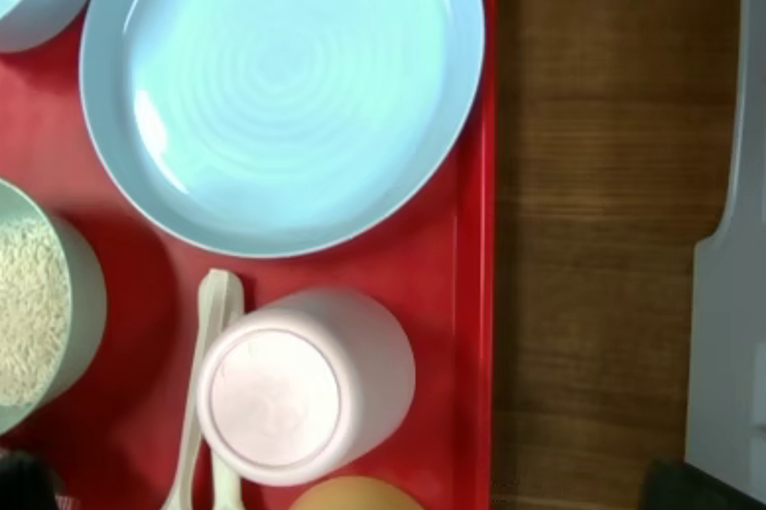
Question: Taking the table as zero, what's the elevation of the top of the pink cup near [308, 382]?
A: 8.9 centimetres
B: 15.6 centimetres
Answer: A: 8.9 centimetres

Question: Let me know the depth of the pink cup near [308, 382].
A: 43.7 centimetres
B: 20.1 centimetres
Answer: B: 20.1 centimetres

